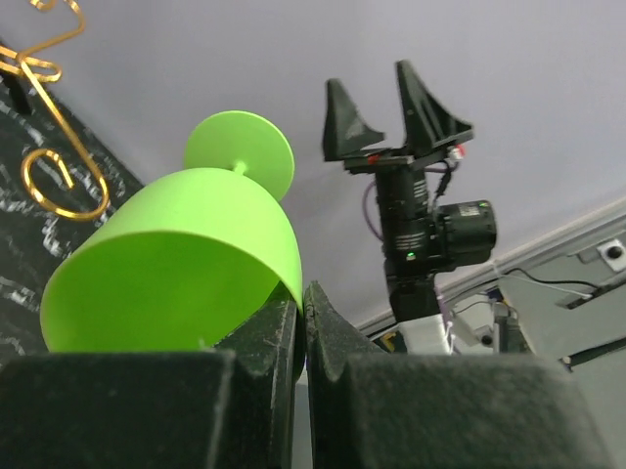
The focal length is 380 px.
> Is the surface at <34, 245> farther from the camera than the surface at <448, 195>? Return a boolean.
false
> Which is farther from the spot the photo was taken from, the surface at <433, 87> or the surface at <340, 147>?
surface at <433, 87>
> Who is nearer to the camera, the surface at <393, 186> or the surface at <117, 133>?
surface at <393, 186>
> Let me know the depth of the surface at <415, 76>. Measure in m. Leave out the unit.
0.347
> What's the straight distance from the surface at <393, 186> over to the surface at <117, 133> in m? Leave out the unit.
0.567
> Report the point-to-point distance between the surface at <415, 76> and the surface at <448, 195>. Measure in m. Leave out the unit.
0.407
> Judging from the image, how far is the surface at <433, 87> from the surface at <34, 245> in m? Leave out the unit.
0.629
